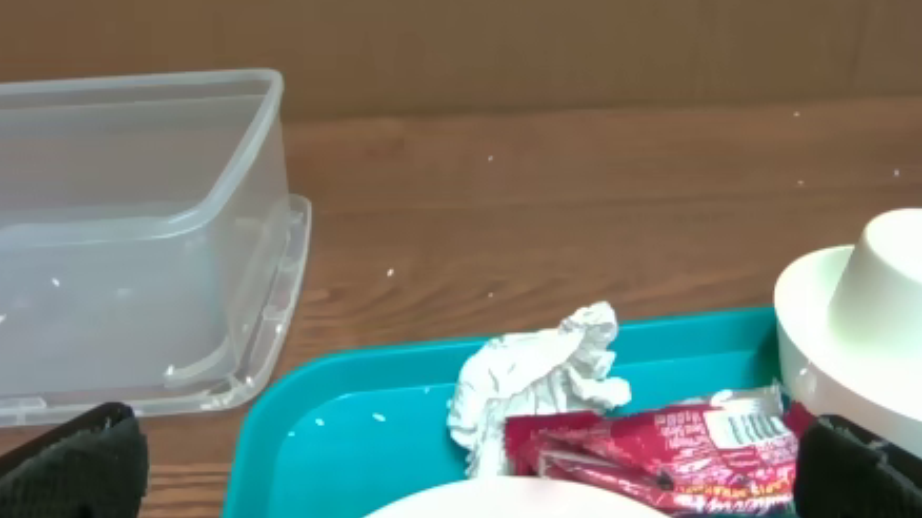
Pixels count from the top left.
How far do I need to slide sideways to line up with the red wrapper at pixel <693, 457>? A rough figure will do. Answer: 0.09 m to the right
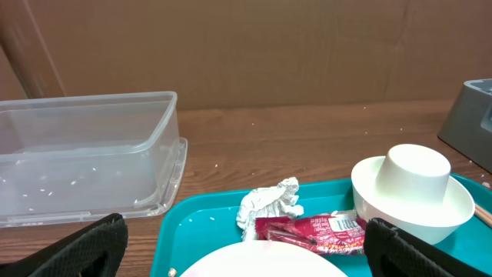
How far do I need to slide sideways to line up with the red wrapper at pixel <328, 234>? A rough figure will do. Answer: 0.09 m to the right
